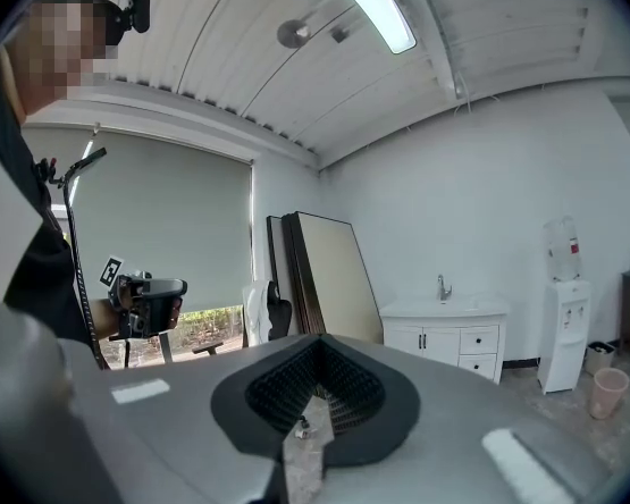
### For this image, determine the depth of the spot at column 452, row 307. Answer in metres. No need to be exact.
About 1.15 metres.

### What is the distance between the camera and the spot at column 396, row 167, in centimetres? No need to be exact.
About 181 centimetres.

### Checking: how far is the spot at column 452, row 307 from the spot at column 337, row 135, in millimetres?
About 2367 millimetres.

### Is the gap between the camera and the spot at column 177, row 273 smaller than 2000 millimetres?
Yes.

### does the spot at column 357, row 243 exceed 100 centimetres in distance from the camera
Yes.

